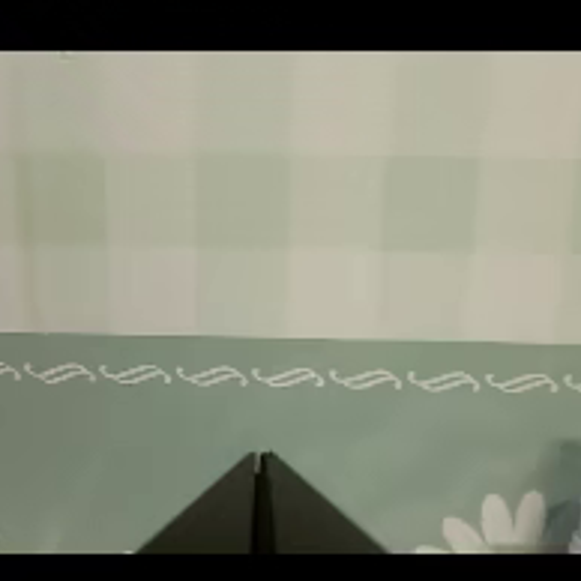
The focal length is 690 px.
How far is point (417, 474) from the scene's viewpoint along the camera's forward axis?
335 millimetres

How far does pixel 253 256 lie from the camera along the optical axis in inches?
12.37

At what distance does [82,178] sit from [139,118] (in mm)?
37

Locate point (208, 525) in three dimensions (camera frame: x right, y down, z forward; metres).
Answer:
(-0.017, 0.049, 0.138)

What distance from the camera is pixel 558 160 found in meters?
0.309

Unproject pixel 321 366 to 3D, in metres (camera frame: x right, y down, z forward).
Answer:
(0.015, 0.036, 0.325)

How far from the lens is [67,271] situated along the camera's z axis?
0.313 m

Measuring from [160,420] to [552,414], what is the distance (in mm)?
188

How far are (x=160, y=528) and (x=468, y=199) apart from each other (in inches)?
8.57

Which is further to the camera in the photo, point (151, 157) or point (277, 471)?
point (151, 157)

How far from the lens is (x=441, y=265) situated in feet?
1.040

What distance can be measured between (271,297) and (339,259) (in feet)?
0.118

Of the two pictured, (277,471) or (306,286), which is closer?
(277,471)

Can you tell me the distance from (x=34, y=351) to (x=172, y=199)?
99 mm

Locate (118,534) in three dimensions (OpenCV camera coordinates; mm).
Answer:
(-88, 125, 339)

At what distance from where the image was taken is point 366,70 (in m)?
0.299

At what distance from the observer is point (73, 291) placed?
31.5 centimetres

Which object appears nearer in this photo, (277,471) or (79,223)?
(277,471)

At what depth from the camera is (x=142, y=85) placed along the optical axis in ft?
0.978

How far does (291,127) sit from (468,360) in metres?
0.135

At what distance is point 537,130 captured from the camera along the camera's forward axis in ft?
1.005
